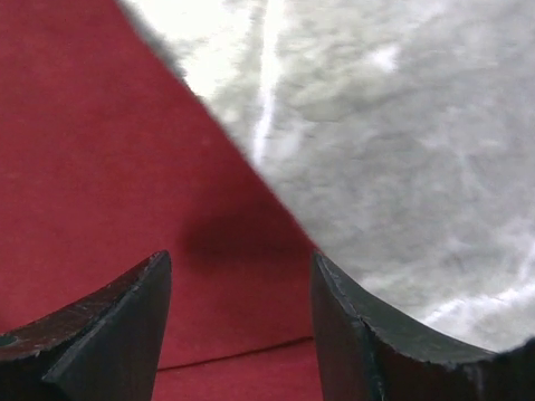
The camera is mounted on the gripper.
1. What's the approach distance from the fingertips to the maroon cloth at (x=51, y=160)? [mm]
30 mm
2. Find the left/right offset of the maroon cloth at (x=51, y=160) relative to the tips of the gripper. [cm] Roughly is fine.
left by 7 cm
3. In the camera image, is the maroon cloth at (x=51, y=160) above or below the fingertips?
above
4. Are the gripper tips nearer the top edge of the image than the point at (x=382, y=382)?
yes
